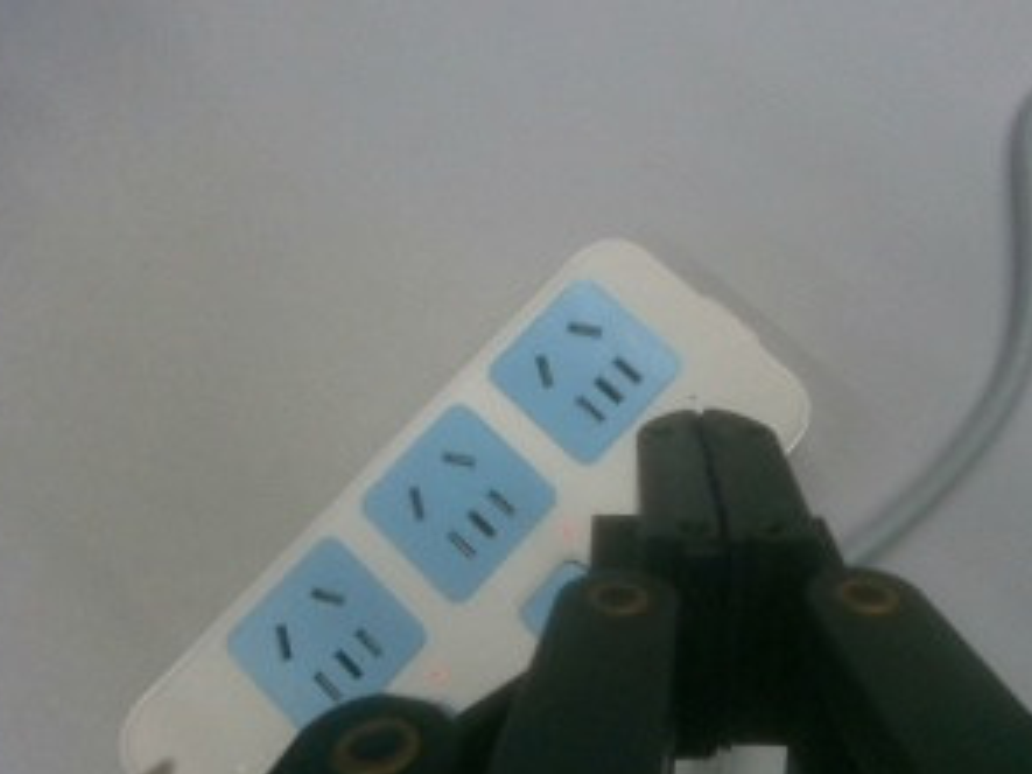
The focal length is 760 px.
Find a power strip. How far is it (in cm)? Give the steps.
Pixel: (400, 604)
Opposite edges: (176, 768), (728, 315)
Size in the image = sqrt((728 - 176)^2 + (768 - 315)^2) = 714 px
Real size ≈ 15.8 cm
Distance = focal length * real size / size in the image = 760 * 15.8 / 714 = 16.8 cm
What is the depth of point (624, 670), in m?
0.063
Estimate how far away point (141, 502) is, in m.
0.206
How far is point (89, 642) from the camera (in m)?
0.199
